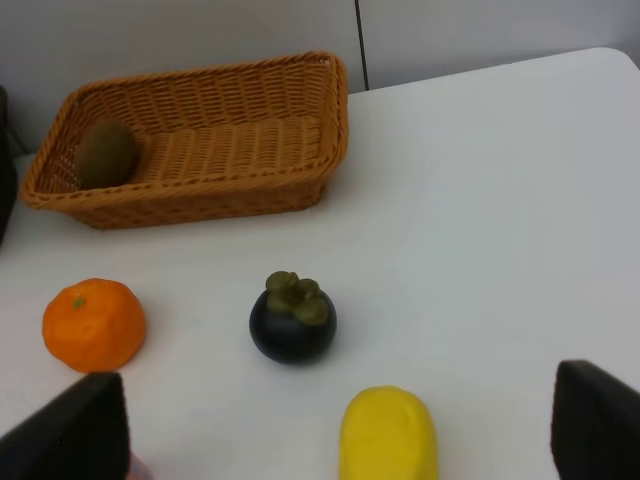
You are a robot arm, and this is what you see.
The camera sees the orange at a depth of 43.9 cm.
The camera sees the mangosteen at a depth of 41.1 cm.
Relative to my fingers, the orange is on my left.
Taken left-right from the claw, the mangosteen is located 1.5 cm left.
